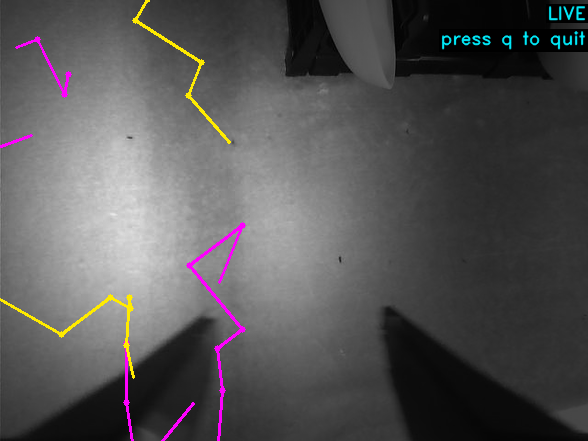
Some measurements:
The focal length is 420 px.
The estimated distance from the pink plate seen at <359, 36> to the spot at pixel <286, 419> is 26.8 cm.
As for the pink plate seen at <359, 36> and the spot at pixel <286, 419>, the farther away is the spot at pixel <286, 419>.
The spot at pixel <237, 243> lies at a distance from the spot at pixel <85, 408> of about 24.0 cm.
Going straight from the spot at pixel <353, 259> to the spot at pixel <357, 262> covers 0.4 cm.
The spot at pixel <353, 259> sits 33.5 cm from the camera.
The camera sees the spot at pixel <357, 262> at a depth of 33.6 cm.
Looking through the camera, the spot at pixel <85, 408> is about 7.5 cm away.
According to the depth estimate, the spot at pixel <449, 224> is 35.6 cm from the camera.
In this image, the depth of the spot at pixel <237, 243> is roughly 31.4 cm.
